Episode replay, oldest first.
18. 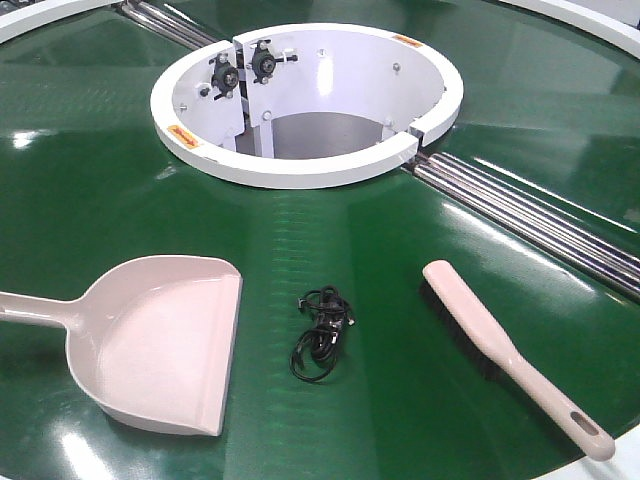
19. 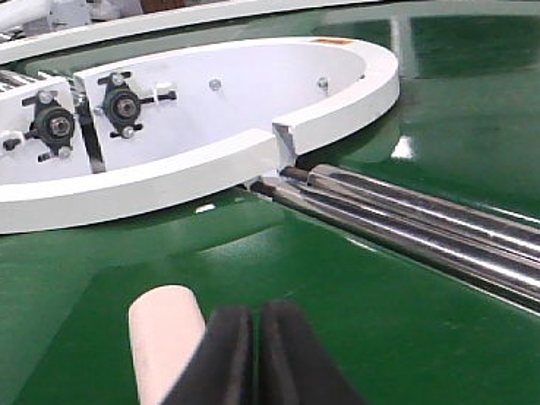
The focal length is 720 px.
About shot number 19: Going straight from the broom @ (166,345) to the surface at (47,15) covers 186.3 centimeters.
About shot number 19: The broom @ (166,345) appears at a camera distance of 34.9 centimeters.
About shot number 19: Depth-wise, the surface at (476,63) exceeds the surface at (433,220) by 43.0 centimeters.
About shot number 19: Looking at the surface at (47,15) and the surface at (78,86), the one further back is the surface at (47,15).
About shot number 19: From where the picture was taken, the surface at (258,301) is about 48.7 centimeters away.
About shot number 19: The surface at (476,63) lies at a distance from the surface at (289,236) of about 53.9 centimeters.
